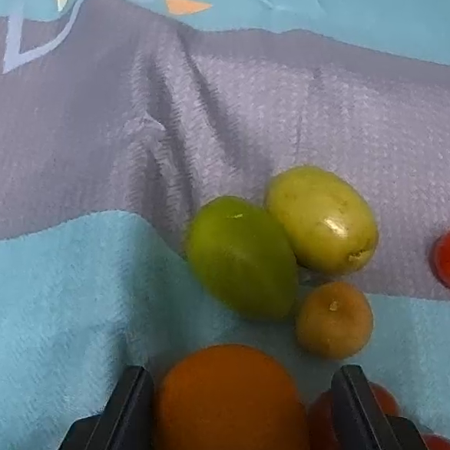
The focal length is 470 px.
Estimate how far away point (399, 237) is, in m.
0.196
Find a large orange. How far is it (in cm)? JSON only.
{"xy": [229, 425], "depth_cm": 10.2}
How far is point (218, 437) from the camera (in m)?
0.102
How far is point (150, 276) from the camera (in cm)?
14.2
